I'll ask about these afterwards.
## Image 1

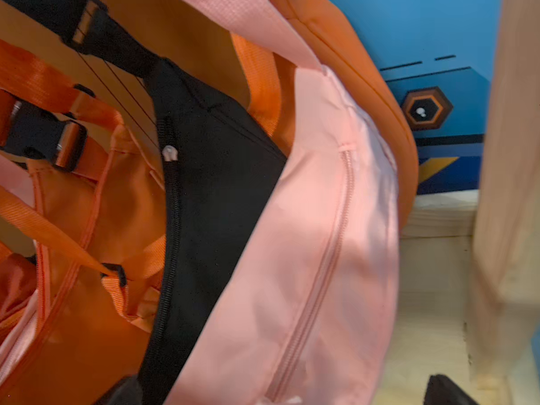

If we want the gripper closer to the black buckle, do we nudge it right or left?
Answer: left
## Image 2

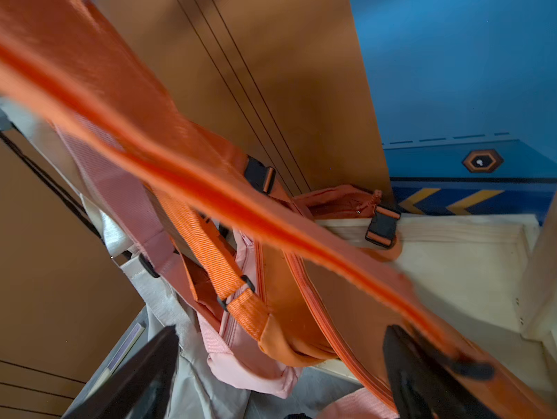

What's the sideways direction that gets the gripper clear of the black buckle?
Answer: left
